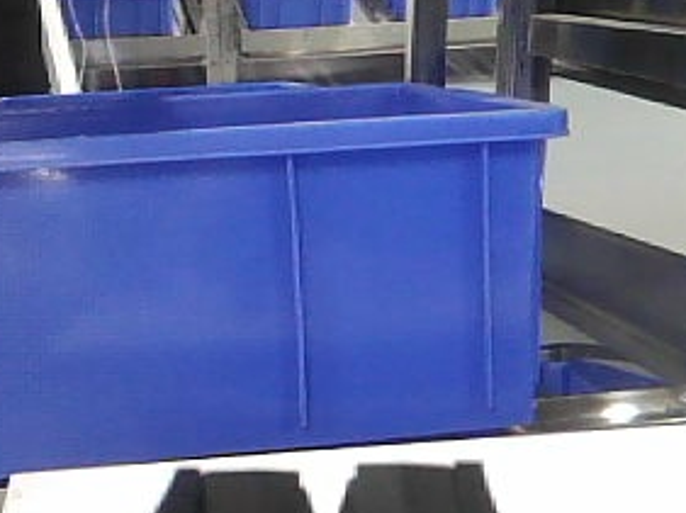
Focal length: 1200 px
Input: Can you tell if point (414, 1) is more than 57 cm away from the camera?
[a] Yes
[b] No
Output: [a] Yes
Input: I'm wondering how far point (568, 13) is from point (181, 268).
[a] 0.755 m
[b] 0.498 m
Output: [a] 0.755 m
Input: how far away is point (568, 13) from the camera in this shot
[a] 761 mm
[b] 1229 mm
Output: [b] 1229 mm
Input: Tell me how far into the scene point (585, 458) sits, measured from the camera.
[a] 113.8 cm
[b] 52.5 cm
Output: [b] 52.5 cm
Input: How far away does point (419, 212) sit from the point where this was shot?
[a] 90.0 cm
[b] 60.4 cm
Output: [b] 60.4 cm
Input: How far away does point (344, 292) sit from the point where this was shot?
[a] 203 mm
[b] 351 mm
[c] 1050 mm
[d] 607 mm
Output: [d] 607 mm
